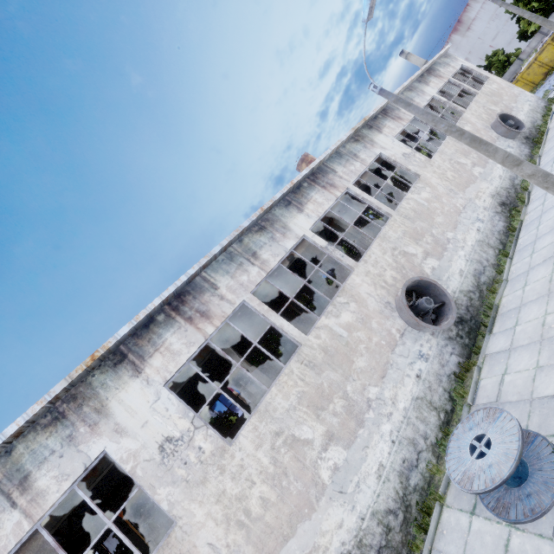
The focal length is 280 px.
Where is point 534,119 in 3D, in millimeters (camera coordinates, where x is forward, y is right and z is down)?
(21609, 20090, -12324)

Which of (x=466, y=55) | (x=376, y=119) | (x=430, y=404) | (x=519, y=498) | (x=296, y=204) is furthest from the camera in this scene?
(x=466, y=55)

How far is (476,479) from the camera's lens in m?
5.93

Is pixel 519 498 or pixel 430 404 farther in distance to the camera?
pixel 430 404

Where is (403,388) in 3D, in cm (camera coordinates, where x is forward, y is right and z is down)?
(945, 433, 380)

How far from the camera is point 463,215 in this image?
1444 centimetres

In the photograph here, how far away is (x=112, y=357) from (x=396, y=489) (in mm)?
9209

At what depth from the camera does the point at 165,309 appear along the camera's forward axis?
9398 millimetres

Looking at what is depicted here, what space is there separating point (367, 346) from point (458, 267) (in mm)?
6390

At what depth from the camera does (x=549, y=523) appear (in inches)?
202

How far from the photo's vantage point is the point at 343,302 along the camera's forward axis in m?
10.7

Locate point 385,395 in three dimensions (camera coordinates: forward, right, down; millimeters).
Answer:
(9234, 3622, 3939)

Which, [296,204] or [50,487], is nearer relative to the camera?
[50,487]

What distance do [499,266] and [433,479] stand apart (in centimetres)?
1004

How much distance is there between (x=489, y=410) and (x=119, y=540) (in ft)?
108

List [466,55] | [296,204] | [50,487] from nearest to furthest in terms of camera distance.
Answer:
1. [50,487]
2. [296,204]
3. [466,55]

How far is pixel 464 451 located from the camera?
672 cm

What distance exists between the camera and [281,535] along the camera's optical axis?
7062 millimetres

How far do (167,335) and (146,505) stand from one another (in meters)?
29.2

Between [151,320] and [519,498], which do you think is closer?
[519,498]

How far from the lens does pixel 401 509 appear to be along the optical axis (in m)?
7.76

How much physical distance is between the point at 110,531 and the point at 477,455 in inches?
994

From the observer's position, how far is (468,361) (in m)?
9.97
